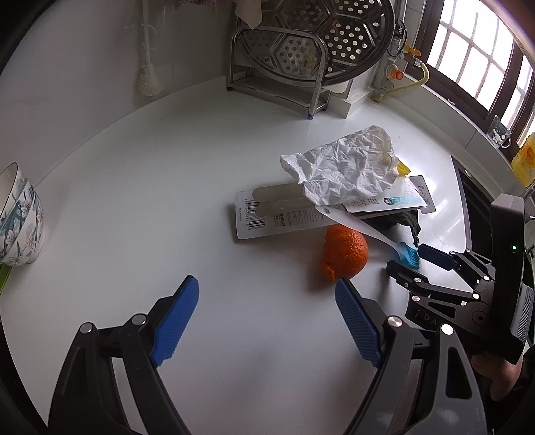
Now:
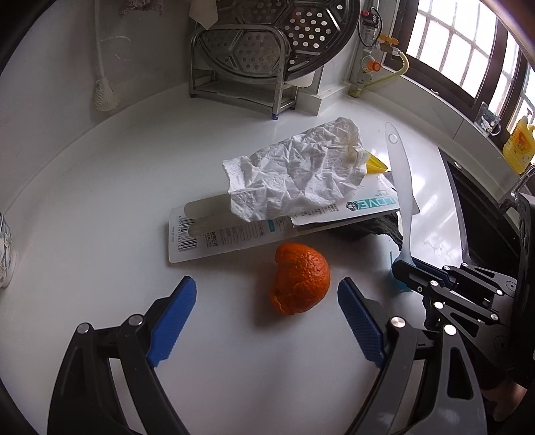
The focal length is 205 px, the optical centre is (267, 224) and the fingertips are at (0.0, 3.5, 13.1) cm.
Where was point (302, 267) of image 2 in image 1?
[350, 243]
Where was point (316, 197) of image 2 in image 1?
[364, 190]
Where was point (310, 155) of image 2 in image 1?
[355, 157]
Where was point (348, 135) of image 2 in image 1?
[382, 142]
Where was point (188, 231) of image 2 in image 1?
[256, 212]
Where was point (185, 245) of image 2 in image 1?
[253, 224]
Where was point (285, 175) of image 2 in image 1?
[337, 172]
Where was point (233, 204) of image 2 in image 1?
[306, 190]
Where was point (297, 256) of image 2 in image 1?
[345, 234]
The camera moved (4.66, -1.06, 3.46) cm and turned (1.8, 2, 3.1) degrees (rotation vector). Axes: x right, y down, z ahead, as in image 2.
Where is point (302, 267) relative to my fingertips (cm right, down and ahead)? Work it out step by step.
In image 1: (350, 243)
Lens distortion: too large to triangulate
Depth ≈ 12.7 cm
Right of the camera = (x - centre x) · depth / focal length = (302 - 267) · 12.7 / 205 = 2.2 cm
Down from the camera = (y - centre y) · depth / focal length = (267 - 224) · 12.7 / 205 = 2.7 cm
Offset = (right, down, depth) - fingertips = (2.2, 2.7, 12.7) - (0.0, 3.5, 13.1) = (2.2, -0.8, -0.4) cm
Between the fingers? maybe
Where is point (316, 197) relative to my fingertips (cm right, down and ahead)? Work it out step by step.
In image 1: (364, 190)
Lens distortion: too large to triangulate
Depth ≈ 14.1 cm
Right of the camera = (x - centre x) · depth / focal length = (316 - 267) · 14.1 / 205 = 3.4 cm
Down from the camera = (y - centre y) · depth / focal length = (197 - 224) · 14.1 / 205 = -1.9 cm
Offset = (right, down, depth) - fingertips = (3.4, -1.9, 14.1) - (0.0, 3.5, 13.1) = (3.4, -5.4, 1.0) cm
Between the fingers? no
